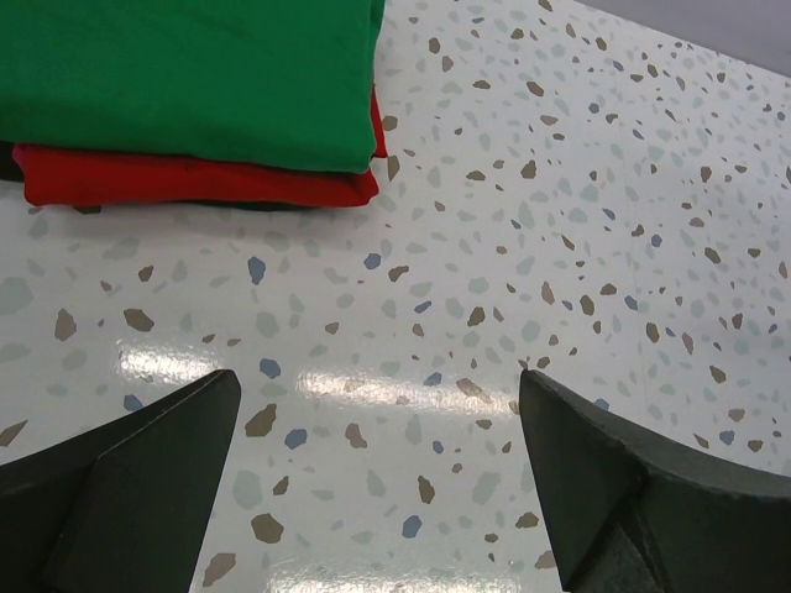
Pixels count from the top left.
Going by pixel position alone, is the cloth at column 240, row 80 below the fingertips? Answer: No.
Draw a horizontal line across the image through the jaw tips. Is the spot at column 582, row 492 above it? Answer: No.
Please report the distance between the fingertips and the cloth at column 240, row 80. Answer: Close to 229 millimetres.
